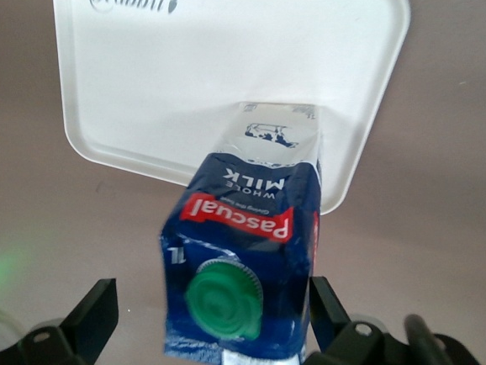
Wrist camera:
hand-frame displacement to the milk at [241, 230]: 1 cm right, 3 cm up and 2 cm back
